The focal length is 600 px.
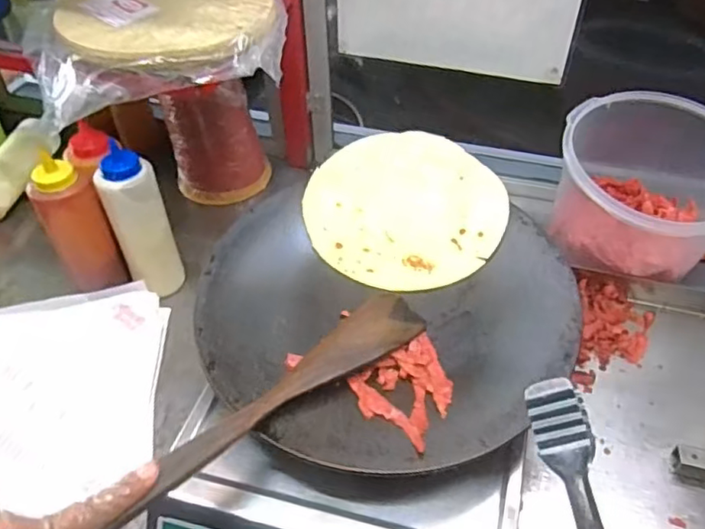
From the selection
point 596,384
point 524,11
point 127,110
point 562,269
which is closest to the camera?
point 562,269

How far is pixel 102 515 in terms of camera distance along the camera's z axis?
0.375 m

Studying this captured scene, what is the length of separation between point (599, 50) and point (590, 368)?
62.8 cm

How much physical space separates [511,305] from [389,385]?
0.137m

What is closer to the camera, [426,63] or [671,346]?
[671,346]

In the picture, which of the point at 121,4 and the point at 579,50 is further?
the point at 579,50

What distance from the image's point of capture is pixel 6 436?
64.8 centimetres

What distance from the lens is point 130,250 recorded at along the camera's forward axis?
0.710 meters

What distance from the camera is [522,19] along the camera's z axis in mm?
711

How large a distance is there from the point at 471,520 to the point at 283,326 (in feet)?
0.728

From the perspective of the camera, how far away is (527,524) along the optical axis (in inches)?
19.77

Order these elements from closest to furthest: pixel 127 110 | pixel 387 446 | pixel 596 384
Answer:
pixel 387 446, pixel 596 384, pixel 127 110

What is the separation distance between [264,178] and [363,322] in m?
0.455

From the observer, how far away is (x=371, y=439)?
45.2 centimetres

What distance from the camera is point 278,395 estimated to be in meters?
0.461

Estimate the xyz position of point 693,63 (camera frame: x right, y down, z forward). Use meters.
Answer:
(0.521, -0.307, 0.872)

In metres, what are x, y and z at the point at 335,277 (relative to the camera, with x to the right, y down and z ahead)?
(-0.015, 0.012, 0.578)

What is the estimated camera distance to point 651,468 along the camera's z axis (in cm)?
55.0

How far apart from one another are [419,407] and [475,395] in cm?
4.6

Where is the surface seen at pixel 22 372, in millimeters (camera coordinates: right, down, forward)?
(-358, 117, 687)

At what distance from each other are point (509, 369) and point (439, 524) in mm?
131

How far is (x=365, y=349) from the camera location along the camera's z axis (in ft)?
1.642

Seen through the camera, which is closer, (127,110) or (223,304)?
(223,304)
